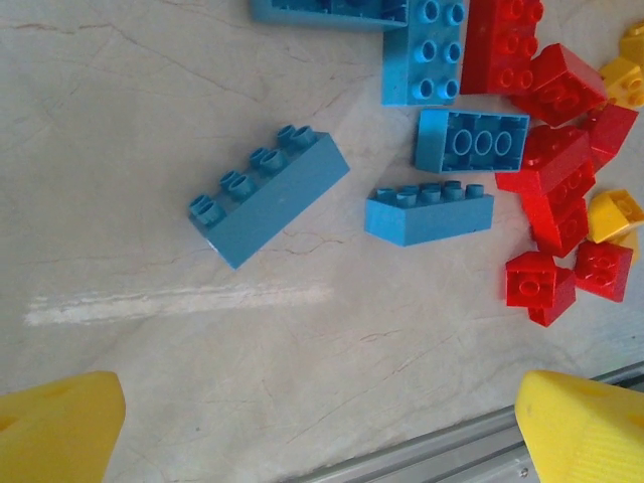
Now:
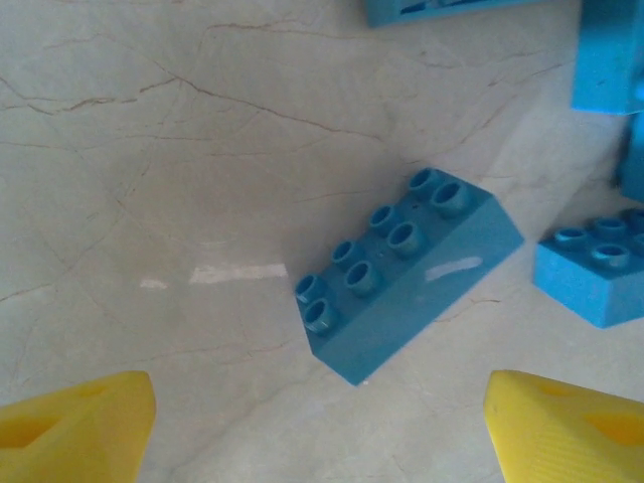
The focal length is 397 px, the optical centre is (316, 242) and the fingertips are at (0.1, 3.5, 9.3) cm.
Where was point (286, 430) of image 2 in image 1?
[171, 347]
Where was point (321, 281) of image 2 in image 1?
[209, 198]
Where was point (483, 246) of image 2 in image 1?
[323, 167]
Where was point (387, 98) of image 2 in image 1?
[263, 73]
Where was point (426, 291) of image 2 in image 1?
[285, 195]
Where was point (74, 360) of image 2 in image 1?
out of view
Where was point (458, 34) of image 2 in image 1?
[310, 41]
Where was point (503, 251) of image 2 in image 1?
[336, 174]
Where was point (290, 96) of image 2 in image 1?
[195, 57]
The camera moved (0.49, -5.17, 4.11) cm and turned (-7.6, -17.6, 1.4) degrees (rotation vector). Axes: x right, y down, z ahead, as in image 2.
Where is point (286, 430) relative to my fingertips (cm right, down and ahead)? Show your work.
In image 1: (171, 347)
Lens distortion: small
With the camera's turn undone = (171, 347) rotated by (7.6, 17.6, -1.4) degrees = (303, 289)
Disparity in y = 289 - 430 = -141 px
Pixels from centre = 289 - 242 = 47 px
Depth = (focal length * move down - pixels from centre * move ahead) / disparity = (397 * (-5.17) - 47 * 4.11) / (-141) = (-2052.49 - 193.17) / (-141) = -2245.66 / (-141) = 15.9 cm
Right of the camera = (x - centre x) * depth / focal length = (286 - 316) * 15.9 / 397 = -1.2 cm
Down from the camera = (y - centre y) * depth / focal length = (430 - 242) * 15.9 / 397 = 7.5 cm
From the fingertips = (right, down, depth) - fingertips = (-1.2, 7.5, 15.9) - (0.1, 3.5, 9.3) = (-1.3, 4.0, 6.6) cm
Between the fingers? no
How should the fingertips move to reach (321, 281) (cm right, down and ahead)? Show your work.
In image 1: (209, 198)
Lens distortion: small
With the camera's turn undone = (209, 198) rotated by (7.6, 17.6, -1.4) degrees = (331, 147)
Disparity in y = 147 - 281 = -134 px
Pixels from centre = 147 - 242 = -95 px
Depth = (focal length * move down - pixels from centre * move ahead) / disparity = (397 * (-5.17) - (-95) * 4.11) / (-134) = (-2052.49 - (-390.45)) / (-134) = -1662.04 / (-134) = 12.4 cm
Right of the camera = (x - centre x) * depth / focal length = (321 - 316) * 12.4 / 397 = 0.2 cm
Down from the camera = (y - centre y) * depth / focal length = (281 - 242) * 12.4 / 397 = 1.2 cm
From the fingertips = (right, down, depth) - fingertips = (0.2, 1.2, 12.4) - (0.1, 3.5, 9.3) = (0.1, -2.3, 3.1) cm
Between the fingers? no
